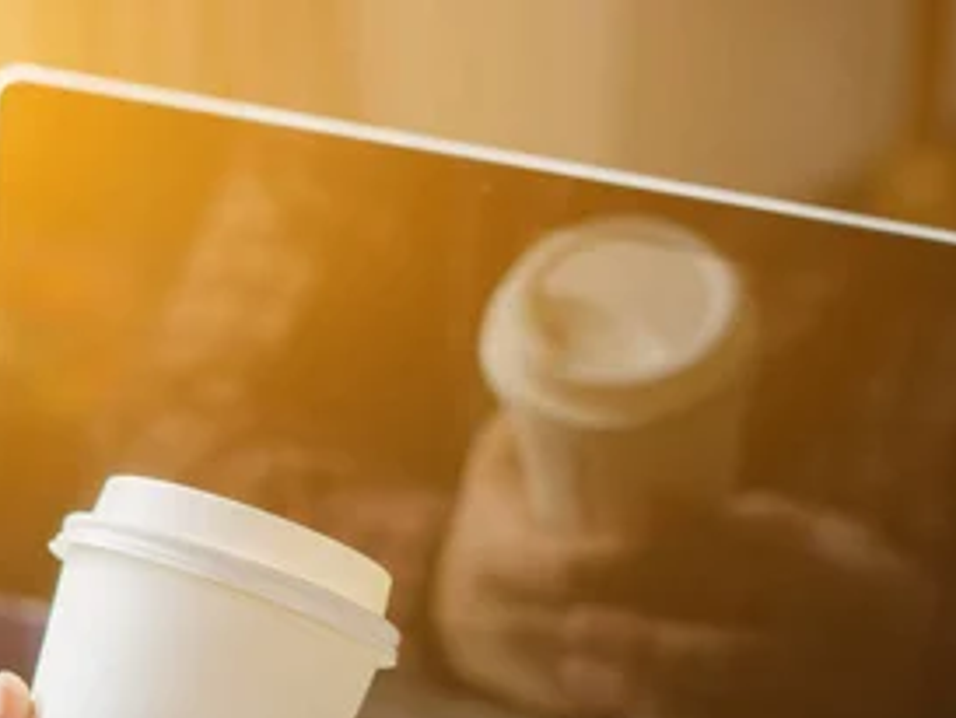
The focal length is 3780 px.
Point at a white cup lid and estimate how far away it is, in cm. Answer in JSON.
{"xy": [239, 555], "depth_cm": 91.6}
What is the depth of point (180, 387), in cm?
118.3
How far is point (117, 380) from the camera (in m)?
1.189
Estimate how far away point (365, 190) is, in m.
1.129
